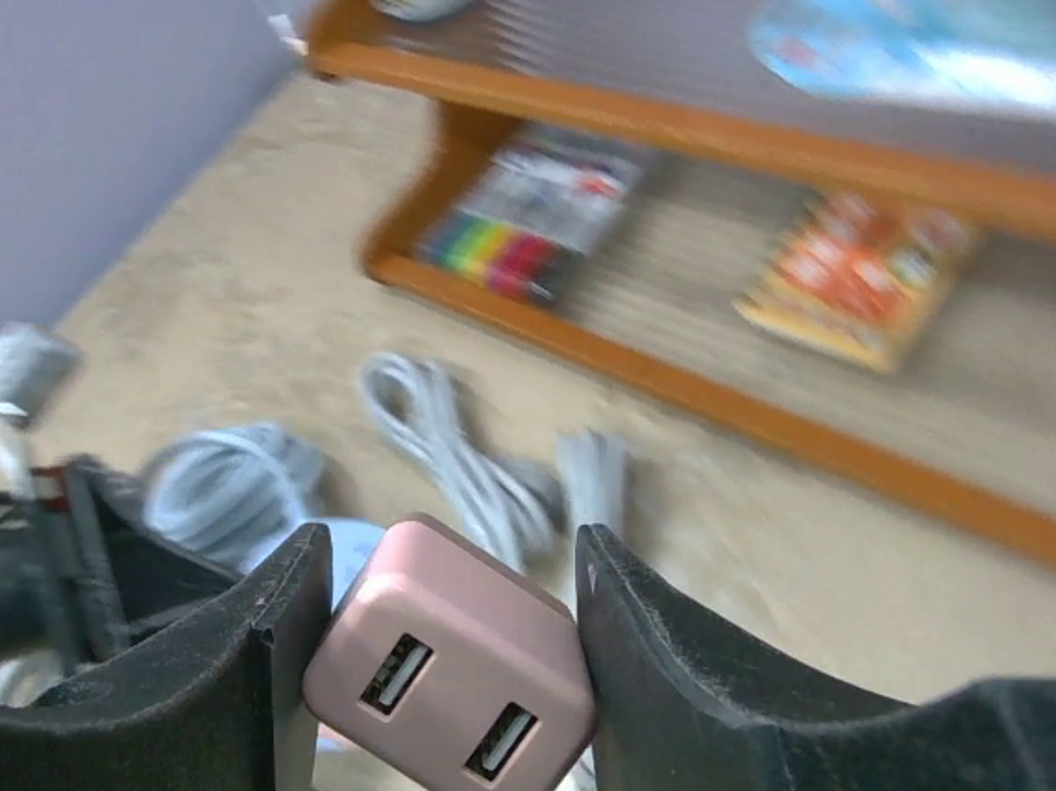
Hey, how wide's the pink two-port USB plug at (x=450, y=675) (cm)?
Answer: The true width of the pink two-port USB plug at (x=450, y=675) is 4.0 cm.
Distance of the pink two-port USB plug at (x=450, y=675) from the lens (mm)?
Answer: Measured from the camera, the pink two-port USB plug at (x=450, y=675) is 112 mm away.
